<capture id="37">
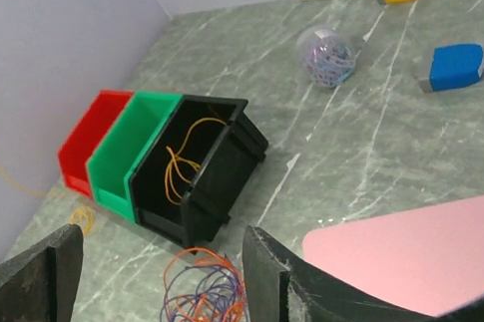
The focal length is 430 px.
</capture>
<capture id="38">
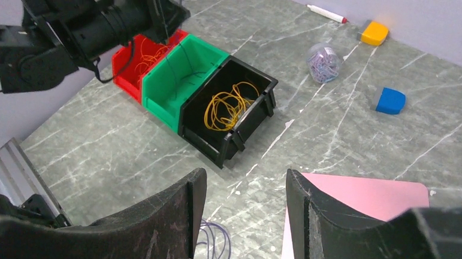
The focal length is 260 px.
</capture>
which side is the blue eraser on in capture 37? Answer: right
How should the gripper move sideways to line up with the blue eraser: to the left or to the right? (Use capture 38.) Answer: right
